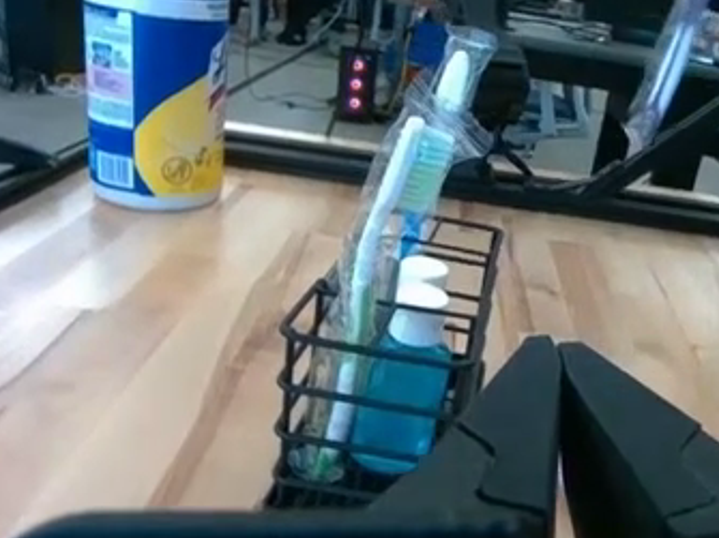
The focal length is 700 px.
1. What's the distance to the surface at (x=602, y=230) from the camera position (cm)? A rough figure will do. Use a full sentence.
The distance from the camera to the surface at (x=602, y=230) is 71 centimeters.
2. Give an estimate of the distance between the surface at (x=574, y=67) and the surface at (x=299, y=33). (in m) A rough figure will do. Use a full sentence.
distance from the surface at (x=574, y=67) to the surface at (x=299, y=33) is roughly 3.72 meters
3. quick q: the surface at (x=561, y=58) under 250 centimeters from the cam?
yes
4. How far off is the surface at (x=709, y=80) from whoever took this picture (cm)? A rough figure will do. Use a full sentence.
From the viewpoint of this photo, the surface at (x=709, y=80) is 99 centimeters away.
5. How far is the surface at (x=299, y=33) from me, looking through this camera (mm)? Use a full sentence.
The depth of the surface at (x=299, y=33) is 4524 millimeters.
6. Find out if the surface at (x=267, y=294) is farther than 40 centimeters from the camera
yes
